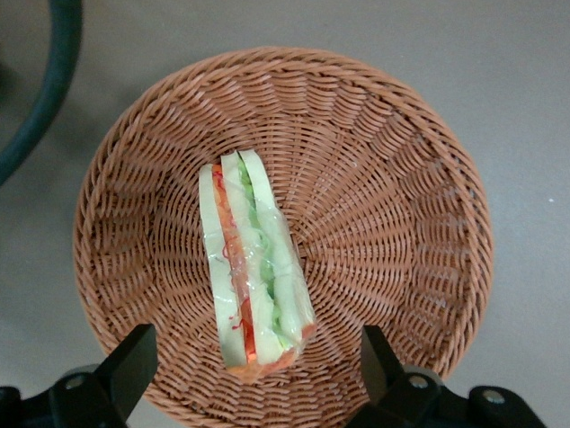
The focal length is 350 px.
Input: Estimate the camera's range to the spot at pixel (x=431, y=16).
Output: approximately 26.1 cm
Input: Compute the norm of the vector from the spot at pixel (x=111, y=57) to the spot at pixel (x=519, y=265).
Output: approximately 37.4 cm
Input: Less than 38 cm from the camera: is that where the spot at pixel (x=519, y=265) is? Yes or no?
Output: yes
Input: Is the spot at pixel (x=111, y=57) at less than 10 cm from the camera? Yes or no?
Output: no
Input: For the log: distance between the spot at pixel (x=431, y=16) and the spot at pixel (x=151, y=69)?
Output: approximately 21.9 cm
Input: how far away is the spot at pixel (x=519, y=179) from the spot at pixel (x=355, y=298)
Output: approximately 16.2 cm
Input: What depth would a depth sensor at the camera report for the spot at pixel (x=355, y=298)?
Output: approximately 28.1 cm
